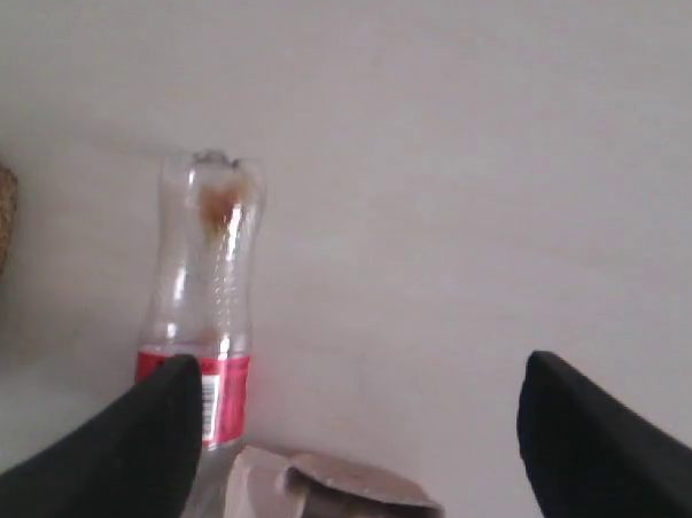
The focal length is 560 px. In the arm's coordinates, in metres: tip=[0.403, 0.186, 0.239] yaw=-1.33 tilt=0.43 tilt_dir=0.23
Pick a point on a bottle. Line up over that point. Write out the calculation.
Bottle: pixel (210, 194)
Spot straight below the gripper: (355, 322)
Error right in the picture ≈ -0.095 m
Error up in the picture ≈ 0.080 m
Picture right, in the arm's axes = (cos(yaw), sin(yaw)) = (cos(-1.33), sin(-1.33)) = (0.238, -0.971)
Picture up, in the arm's axes = (-sin(yaw), cos(yaw)) = (0.971, 0.238)
Move = error right × picture right + error up × picture up = -0.095 × (0.238, -0.971) + 0.080 × (0.971, 0.238) = (0.055, 0.111) m
New position = tip + move = (0.403, 0.186) + (0.055, 0.111) = (0.458, 0.297) m
Distance to move = √(0.055² + 0.111²) = 0.124 m
Lined up already (within 0.02 m)? 0.124 ≥ 0.02, so no
